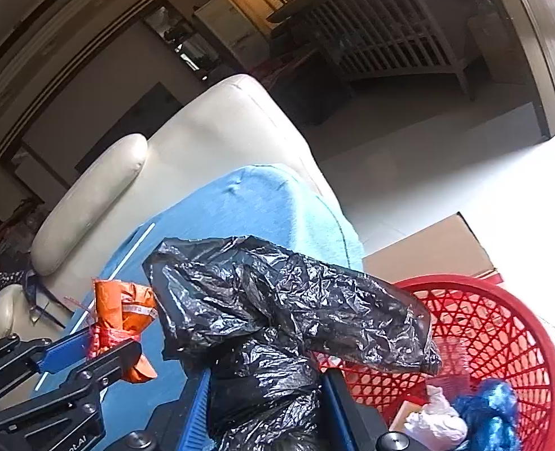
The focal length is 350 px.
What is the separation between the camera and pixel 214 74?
14.911 feet

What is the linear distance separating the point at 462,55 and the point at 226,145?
53.52 inches

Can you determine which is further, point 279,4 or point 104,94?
point 104,94

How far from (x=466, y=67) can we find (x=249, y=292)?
1879 mm

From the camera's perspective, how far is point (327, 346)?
4.76 inches

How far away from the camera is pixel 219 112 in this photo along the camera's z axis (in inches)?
36.60

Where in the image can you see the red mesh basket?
(509,329)

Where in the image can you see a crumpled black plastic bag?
(280, 324)

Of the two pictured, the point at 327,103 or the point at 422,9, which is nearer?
the point at 422,9

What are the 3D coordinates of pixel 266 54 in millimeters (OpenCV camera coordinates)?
(-123, -2318, 4265)

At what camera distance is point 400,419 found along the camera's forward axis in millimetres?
273

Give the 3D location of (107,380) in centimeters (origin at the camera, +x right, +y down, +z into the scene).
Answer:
(-9.7, 8.4, 16.4)

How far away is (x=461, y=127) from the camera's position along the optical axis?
1.416 metres

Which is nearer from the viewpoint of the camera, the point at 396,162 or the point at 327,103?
the point at 396,162

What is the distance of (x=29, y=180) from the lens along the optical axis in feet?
13.327

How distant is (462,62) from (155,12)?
14.115ft

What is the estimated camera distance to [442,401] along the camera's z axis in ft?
0.799

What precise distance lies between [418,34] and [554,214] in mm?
1178

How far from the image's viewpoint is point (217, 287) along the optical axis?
0.129 meters
